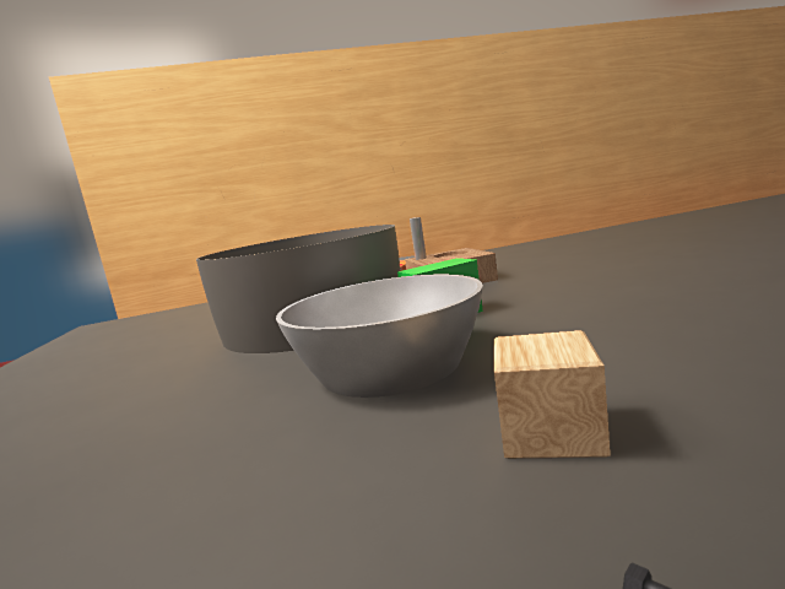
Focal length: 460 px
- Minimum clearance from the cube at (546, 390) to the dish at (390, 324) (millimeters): 37 mm
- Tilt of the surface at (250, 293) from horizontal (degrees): 88 deg
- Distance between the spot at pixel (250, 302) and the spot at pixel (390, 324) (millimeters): 177 mm
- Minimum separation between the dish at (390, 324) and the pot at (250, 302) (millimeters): 18 mm
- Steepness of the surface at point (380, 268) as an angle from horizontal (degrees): 88 deg
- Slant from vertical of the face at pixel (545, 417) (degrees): 0 deg
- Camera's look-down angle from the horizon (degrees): 12 deg
